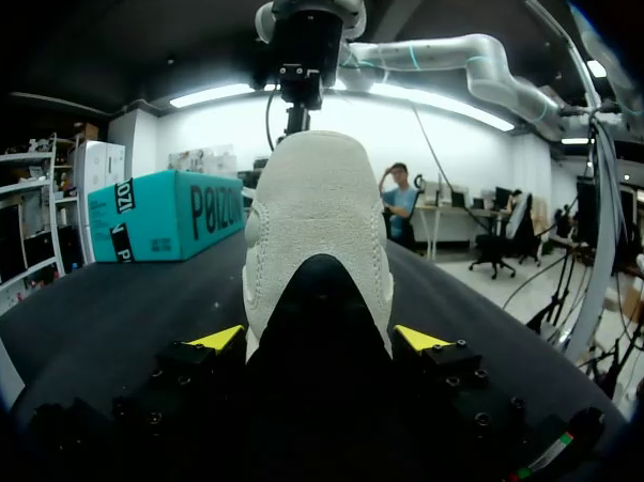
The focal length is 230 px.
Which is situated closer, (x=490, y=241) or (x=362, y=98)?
(x=490, y=241)

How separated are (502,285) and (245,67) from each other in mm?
2764

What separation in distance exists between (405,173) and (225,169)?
2286 millimetres

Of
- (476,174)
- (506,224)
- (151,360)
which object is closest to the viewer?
(151,360)

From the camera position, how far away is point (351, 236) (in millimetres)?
80

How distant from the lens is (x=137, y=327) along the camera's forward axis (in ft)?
0.447

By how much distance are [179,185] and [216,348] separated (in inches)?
13.47

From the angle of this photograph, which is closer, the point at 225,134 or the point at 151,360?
the point at 151,360

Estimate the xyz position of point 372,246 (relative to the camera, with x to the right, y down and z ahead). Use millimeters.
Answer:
(19, 2, 83)

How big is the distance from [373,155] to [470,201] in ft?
6.271

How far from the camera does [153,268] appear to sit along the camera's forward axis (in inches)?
11.49

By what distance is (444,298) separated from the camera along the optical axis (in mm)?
200

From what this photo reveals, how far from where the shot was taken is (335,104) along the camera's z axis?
302.7 cm

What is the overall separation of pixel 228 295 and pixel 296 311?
0.172 m

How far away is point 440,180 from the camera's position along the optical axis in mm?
3136

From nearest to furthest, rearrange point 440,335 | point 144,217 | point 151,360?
1. point 151,360
2. point 440,335
3. point 144,217

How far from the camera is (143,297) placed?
0.193 meters

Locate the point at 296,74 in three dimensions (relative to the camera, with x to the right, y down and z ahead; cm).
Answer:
(-2.0, -13.9, 14.9)

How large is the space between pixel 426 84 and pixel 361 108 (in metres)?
1.125

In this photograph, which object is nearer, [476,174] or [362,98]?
[362,98]

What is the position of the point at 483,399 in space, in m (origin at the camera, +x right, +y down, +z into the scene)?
(0.049, 0.047, 0.042)

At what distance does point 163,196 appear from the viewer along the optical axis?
305 millimetres

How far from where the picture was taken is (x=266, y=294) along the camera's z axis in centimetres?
8.2
